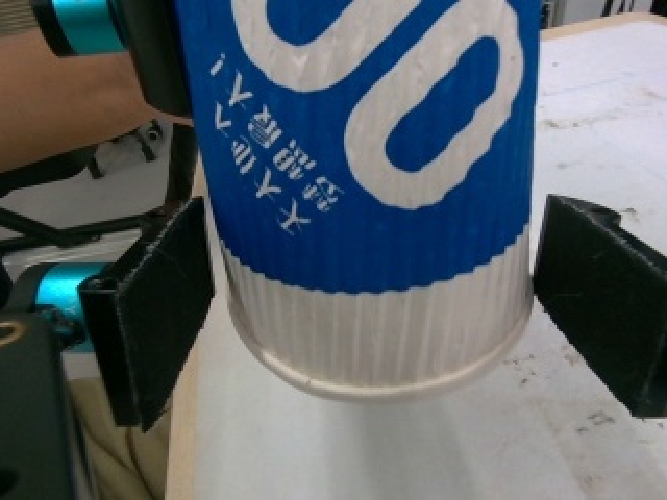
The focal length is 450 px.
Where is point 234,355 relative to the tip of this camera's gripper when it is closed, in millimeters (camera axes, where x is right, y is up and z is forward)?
(-60, -45, 115)

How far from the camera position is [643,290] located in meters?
0.07

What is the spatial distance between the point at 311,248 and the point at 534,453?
0.15m

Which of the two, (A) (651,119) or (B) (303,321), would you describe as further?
(A) (651,119)

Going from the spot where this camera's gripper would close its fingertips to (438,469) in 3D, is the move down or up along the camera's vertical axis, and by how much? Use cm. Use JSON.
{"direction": "down", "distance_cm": 7.5}

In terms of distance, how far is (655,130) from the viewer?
33.1 centimetres

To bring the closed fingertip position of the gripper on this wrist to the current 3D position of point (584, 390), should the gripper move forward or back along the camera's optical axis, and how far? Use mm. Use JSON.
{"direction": "forward", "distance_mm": 74}

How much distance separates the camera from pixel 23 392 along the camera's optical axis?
0.06m

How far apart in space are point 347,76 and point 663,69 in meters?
0.47

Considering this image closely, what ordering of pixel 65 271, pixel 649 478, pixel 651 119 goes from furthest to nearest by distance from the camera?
pixel 651 119
pixel 649 478
pixel 65 271

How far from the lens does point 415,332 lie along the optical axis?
8.0 cm

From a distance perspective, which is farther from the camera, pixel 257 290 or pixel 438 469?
pixel 438 469

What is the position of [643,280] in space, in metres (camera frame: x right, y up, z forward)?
(0.052, -0.005, 0.075)

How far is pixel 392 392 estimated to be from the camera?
0.09m

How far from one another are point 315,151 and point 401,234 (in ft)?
0.06

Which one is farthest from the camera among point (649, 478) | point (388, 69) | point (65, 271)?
point (649, 478)

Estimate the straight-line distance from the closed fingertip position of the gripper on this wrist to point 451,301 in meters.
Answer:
0.04

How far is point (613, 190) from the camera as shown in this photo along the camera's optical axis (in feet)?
0.93

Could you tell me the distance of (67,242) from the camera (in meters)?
1.53

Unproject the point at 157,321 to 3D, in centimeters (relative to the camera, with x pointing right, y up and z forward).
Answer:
(-3.2, -1.3, 8.2)

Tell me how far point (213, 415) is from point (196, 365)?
32mm

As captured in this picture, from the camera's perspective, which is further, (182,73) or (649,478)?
(649,478)

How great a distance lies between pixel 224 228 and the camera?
0.274ft

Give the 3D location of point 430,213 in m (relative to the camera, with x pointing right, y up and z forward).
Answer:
(0.015, 0.006, 0.071)

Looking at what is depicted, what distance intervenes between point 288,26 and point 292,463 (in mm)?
167

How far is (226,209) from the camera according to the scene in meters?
0.08
